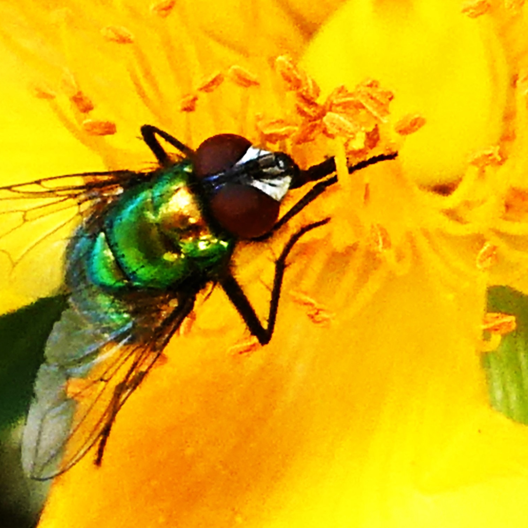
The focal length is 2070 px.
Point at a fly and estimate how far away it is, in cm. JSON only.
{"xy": [122, 267], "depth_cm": 5.3}
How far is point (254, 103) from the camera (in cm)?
5.9
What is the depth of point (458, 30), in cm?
5.8
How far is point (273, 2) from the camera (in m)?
0.063
